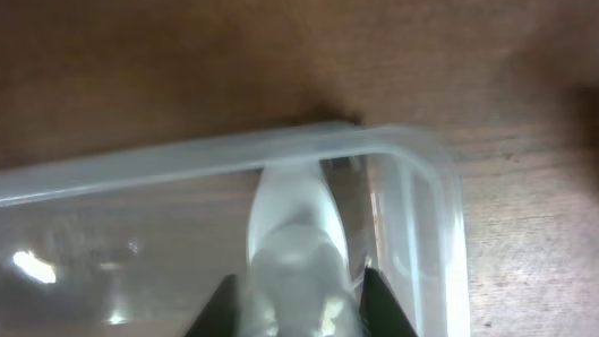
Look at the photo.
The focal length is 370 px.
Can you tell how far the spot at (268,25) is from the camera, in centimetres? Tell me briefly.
About 19.3 cm.
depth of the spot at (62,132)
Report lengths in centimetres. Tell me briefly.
Looks like 21.0 cm.
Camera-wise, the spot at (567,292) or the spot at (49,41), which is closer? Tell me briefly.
It's the spot at (49,41).
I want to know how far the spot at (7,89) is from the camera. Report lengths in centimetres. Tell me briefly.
Somewhere near 20.4 cm.
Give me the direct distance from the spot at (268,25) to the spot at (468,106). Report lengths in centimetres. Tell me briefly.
Approximately 11.6 cm.
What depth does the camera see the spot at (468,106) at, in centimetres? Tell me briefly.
Somewhere near 20.3 cm.
